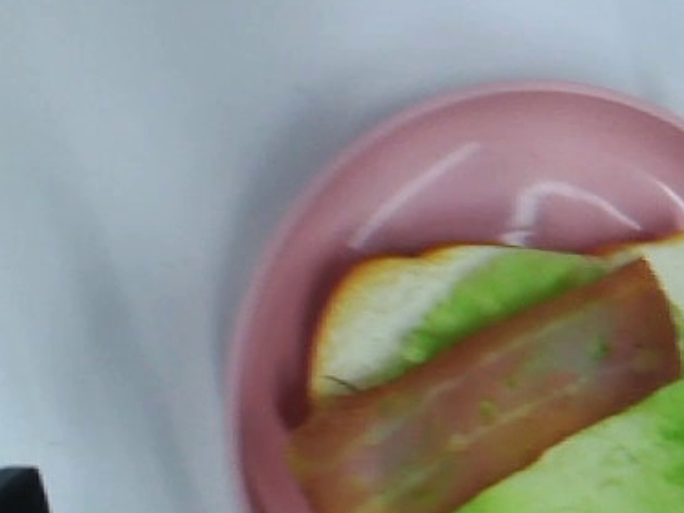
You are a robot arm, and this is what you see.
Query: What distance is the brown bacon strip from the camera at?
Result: 25.9 centimetres
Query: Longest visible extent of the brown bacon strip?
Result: 12.3 centimetres
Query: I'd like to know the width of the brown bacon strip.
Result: 4.2 centimetres
